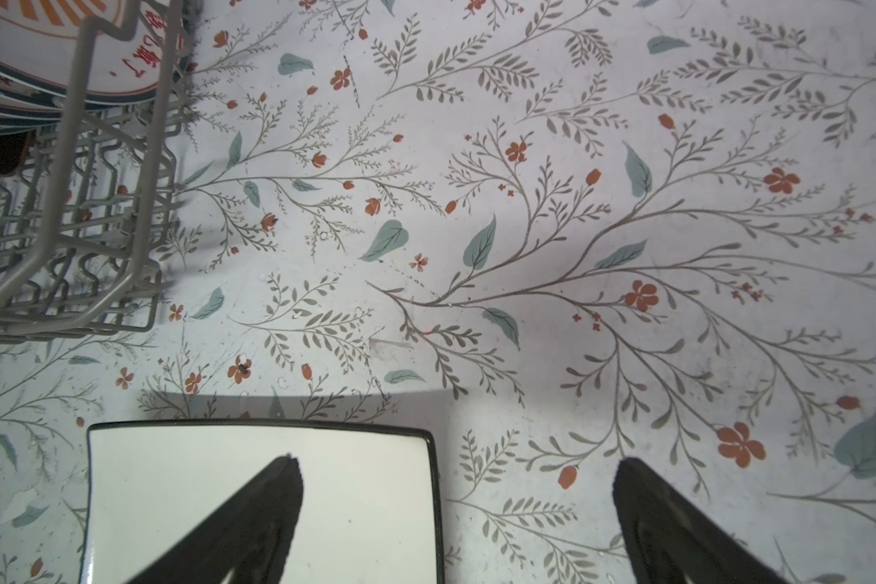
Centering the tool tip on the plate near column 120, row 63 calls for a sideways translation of 9.5 inches left.
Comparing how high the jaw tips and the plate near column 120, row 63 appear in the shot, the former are lower.
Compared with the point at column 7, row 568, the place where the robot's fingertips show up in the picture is higher.
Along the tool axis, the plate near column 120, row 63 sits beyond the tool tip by 8.8 inches.
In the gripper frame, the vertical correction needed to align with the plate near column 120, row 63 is 4.5 inches up.
